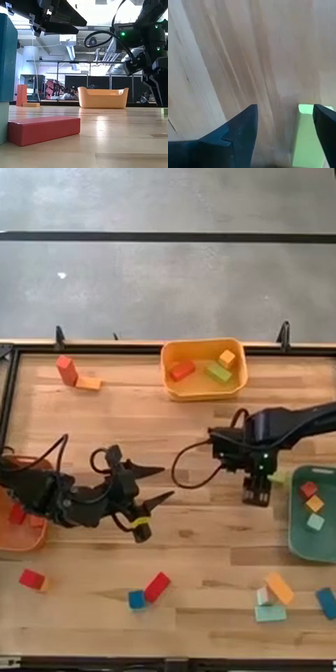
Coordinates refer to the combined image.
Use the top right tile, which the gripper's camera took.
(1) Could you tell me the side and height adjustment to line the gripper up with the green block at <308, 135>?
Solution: Right by 0.020 metres / down by 0.032 metres
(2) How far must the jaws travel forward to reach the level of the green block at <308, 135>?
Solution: About 0.012 metres
